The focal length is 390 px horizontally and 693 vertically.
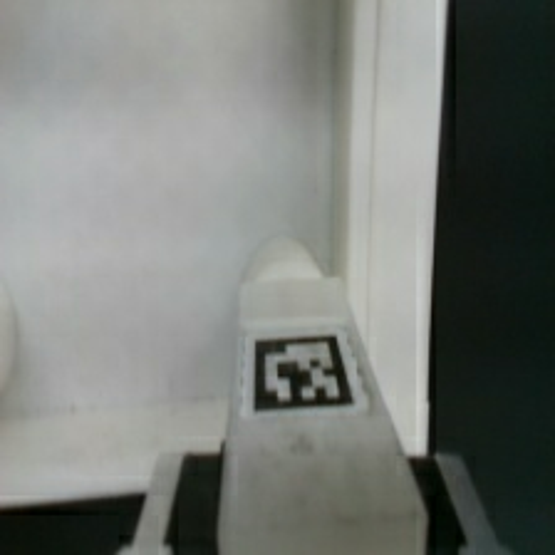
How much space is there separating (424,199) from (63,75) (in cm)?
12.3

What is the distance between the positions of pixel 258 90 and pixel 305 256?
3.7 centimetres

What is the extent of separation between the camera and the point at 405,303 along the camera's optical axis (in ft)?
0.412

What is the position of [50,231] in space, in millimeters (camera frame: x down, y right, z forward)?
(-8, -83, 141)

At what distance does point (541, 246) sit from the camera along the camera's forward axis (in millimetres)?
155

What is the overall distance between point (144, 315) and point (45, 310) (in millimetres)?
35

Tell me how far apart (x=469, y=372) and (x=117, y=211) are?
5.55 inches

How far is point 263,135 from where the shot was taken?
0.142 metres

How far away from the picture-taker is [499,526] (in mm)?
169

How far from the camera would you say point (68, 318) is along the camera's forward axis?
0.145 meters

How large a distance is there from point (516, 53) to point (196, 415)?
14.0 centimetres

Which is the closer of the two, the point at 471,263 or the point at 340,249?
the point at 340,249

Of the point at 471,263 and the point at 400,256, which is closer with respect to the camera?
the point at 400,256

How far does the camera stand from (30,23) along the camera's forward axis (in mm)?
132

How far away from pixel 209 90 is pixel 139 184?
31 mm

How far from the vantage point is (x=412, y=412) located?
0.430ft

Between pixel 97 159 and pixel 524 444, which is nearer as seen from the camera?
pixel 97 159

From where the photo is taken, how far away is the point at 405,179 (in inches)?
4.74

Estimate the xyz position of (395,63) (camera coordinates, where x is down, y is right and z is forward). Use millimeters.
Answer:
(-35, 34, 116)

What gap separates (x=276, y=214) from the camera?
0.145 meters

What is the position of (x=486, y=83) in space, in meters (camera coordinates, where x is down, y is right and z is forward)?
(-0.040, 0.076, 0.145)
